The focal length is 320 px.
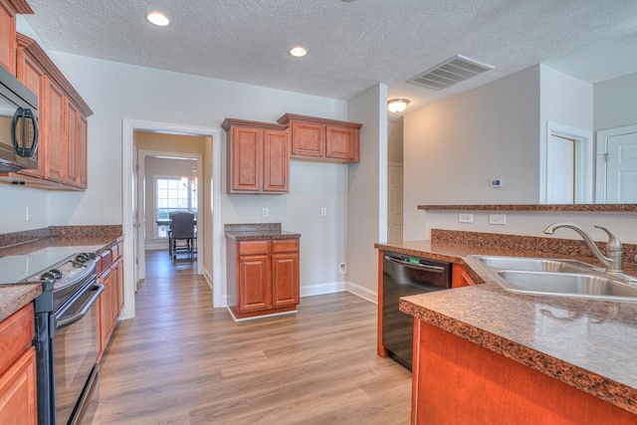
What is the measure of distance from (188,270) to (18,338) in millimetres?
5012

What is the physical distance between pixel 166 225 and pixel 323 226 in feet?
19.7

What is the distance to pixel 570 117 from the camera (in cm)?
366

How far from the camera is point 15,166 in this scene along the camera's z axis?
1.53 m

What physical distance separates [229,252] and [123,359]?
1403mm

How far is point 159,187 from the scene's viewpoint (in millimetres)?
8953

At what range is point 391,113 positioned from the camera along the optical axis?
5.05 meters

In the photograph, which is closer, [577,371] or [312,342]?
[577,371]

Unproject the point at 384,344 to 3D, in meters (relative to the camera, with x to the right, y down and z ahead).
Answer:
(0.50, 1.01, 2.44)

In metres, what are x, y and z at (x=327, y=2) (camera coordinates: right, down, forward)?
(0.07, -1.53, 2.34)

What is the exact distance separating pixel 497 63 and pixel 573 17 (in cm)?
80

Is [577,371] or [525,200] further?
[525,200]

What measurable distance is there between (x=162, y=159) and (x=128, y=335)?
7.05 m

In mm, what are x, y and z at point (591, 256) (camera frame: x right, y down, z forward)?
(1460, 234, 1708)

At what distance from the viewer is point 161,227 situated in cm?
899

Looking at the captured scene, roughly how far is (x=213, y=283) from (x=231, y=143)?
1653 mm

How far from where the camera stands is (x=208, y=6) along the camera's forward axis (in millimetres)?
2377

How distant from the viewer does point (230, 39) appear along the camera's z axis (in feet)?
9.31

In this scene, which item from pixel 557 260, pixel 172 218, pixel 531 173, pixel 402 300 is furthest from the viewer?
pixel 172 218

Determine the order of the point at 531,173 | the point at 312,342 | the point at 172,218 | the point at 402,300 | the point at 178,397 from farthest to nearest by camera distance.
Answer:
the point at 172,218 > the point at 531,173 > the point at 312,342 > the point at 178,397 > the point at 402,300

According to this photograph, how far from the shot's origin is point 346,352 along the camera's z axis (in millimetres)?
2572

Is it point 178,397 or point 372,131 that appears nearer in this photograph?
point 178,397

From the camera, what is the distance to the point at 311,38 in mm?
2836
